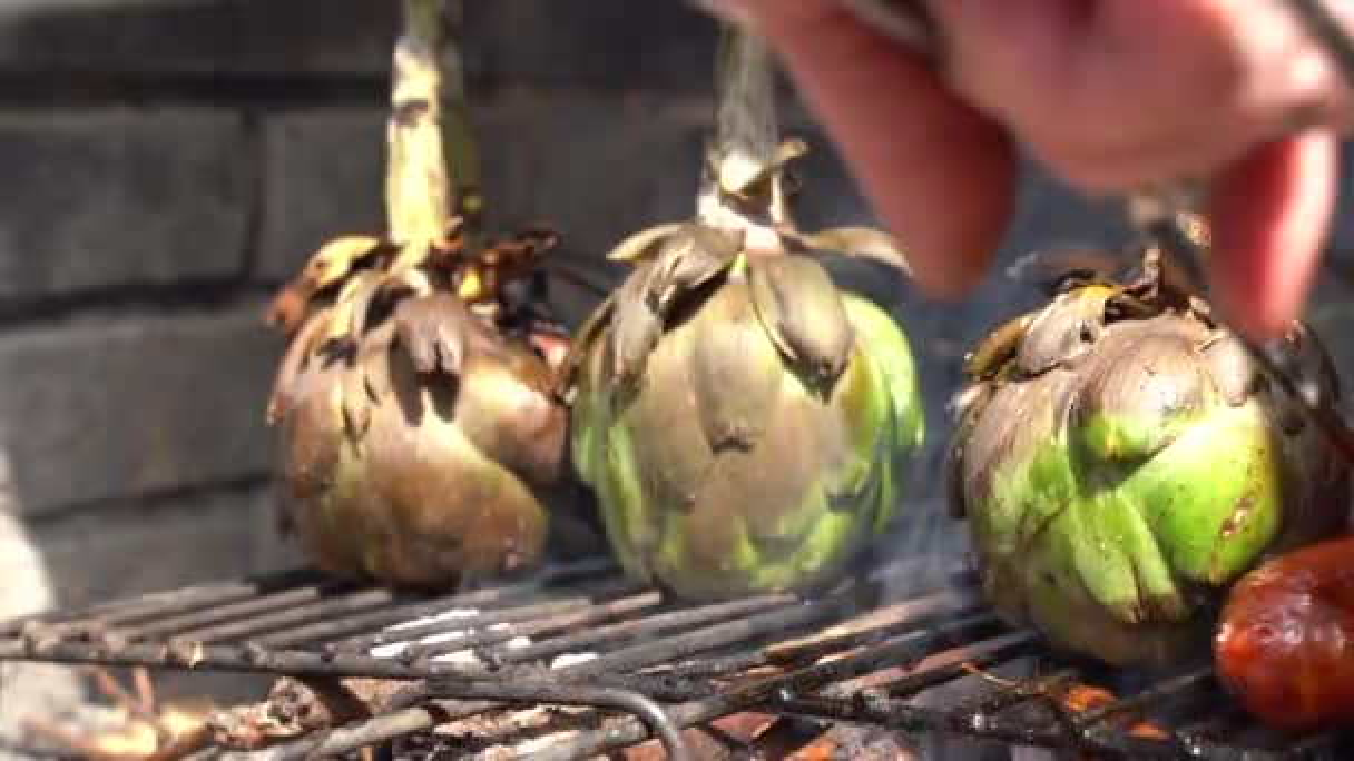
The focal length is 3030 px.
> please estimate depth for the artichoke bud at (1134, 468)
636 mm.
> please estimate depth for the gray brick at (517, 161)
952 mm.
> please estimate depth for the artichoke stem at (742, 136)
743 mm.
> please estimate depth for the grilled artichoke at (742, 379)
706 mm.
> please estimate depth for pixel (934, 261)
393 mm.
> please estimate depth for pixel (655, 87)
907 mm.
